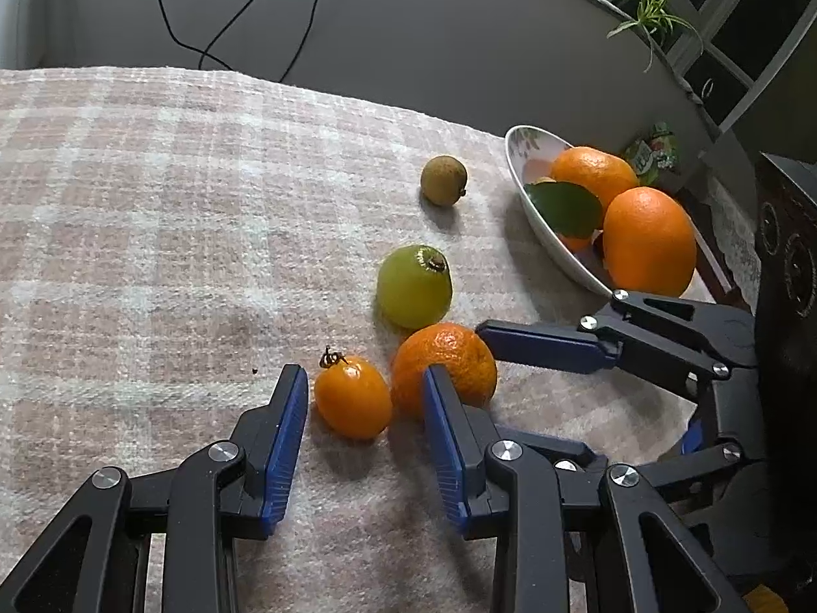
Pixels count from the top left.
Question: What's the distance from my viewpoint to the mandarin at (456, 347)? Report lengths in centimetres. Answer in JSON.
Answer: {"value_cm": 13.3}

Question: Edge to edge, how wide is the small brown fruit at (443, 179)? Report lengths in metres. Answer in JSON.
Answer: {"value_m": 0.027}

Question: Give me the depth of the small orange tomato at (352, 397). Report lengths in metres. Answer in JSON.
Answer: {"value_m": 0.123}

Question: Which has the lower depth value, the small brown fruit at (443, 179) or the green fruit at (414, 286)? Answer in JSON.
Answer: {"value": "green fruit"}

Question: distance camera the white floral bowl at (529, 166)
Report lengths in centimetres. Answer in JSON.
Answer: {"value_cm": 27.9}

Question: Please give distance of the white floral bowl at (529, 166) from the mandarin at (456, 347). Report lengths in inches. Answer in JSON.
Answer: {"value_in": 8.0}

